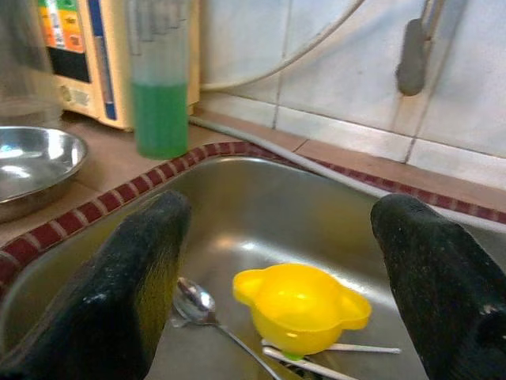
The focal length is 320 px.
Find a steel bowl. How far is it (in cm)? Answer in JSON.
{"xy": [41, 158], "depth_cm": 31.5}
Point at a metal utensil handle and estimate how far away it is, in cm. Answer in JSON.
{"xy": [222, 328], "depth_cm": 34.8}
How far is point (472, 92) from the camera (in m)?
0.352
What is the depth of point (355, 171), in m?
0.381
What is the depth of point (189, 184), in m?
0.376
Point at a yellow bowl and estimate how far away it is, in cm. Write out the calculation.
Position in the image: (303, 309)
Opposite edges: (281, 264), (328, 346)
Size in the image = √((328 - 281)² + (346 - 264)²) = 95 px
True size ≈ 10.4 cm
Distance = focal length × true size / size in the image = 320 × 10.4 / 95 = 35.0 cm
